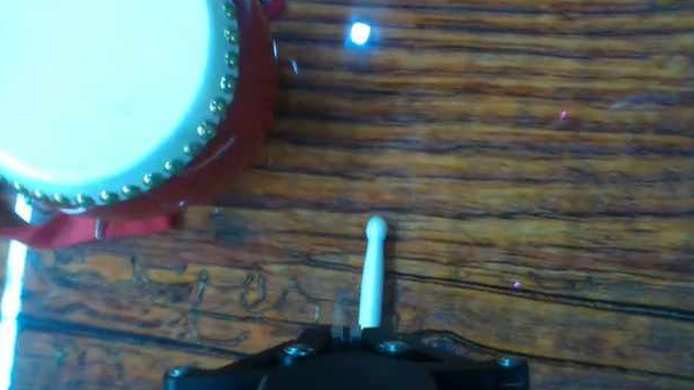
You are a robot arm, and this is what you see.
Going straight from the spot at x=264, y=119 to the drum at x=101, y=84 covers 3.7 in.
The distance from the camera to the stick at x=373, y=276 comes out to 14.3 in.
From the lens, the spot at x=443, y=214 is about 14.6 in away.
